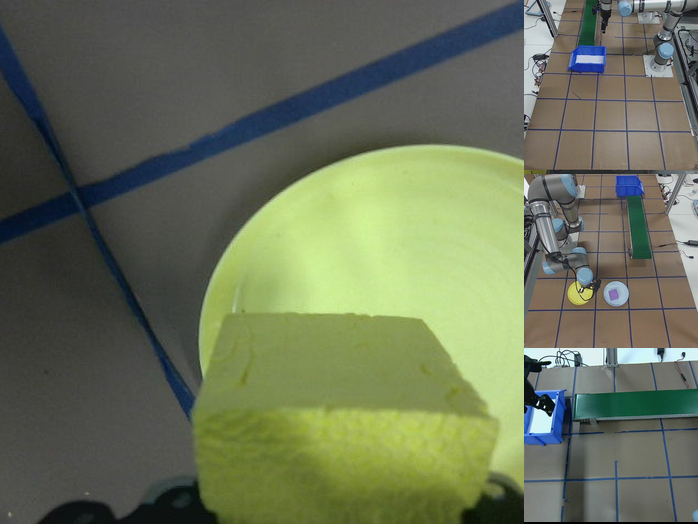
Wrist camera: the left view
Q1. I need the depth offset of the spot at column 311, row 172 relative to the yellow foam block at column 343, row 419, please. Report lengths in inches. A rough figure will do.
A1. approximately 5in

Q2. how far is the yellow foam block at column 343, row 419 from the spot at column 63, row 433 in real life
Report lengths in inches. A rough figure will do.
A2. approximately 10in

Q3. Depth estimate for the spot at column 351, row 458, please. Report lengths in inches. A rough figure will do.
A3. approximately 4in

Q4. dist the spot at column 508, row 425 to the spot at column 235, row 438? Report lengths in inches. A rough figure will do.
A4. approximately 9in

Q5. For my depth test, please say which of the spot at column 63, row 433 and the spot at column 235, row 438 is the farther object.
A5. the spot at column 63, row 433

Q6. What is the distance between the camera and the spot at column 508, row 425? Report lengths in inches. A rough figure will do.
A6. approximately 10in

